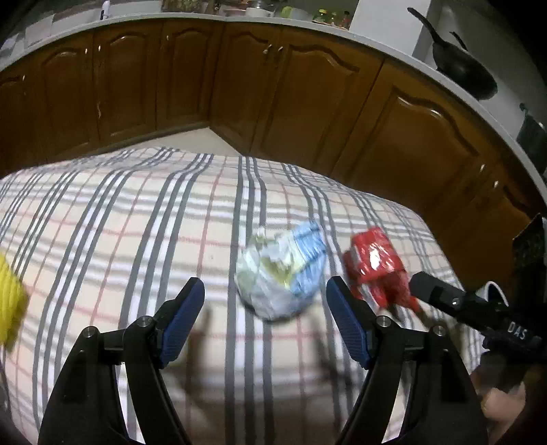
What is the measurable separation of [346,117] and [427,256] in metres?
0.56

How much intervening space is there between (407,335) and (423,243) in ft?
0.80

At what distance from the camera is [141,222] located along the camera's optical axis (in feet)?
0.53

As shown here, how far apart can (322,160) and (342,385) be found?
75.7cm

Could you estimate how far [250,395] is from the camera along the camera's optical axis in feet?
0.34

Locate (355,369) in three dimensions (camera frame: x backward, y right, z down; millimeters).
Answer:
(-125, 72, 113)

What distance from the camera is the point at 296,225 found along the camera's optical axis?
20.4cm

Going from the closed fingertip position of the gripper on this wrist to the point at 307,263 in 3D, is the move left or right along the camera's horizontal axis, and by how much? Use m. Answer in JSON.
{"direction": "right", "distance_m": 0.026}

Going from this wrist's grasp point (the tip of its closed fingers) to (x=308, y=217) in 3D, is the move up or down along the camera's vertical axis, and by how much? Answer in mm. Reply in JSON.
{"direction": "up", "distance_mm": 43}

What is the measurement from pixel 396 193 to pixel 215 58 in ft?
3.69

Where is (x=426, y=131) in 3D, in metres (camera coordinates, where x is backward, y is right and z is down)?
(-0.425, 0.466, -0.267)

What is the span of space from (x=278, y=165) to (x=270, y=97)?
62.6 centimetres

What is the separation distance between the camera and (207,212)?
0.614 ft

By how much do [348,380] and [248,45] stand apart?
1.14 m

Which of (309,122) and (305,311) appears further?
(309,122)

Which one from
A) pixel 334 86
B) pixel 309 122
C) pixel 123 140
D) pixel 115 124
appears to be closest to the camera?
pixel 334 86

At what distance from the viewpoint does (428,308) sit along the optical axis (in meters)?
0.18

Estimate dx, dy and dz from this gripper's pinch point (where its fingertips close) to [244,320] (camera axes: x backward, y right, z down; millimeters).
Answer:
(-6, -13, 32)

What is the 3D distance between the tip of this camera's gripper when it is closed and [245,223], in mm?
72

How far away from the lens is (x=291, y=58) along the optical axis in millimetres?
624

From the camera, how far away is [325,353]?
0.432 feet

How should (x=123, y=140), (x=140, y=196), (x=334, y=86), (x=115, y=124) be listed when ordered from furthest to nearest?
1. (x=123, y=140)
2. (x=115, y=124)
3. (x=334, y=86)
4. (x=140, y=196)

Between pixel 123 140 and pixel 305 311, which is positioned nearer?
pixel 305 311

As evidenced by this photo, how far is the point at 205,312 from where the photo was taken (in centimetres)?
13.3

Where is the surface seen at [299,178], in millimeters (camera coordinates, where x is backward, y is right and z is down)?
(-329, 57, -75)

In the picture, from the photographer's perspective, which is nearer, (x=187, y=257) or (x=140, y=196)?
(x=187, y=257)

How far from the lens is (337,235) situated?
0.692 ft
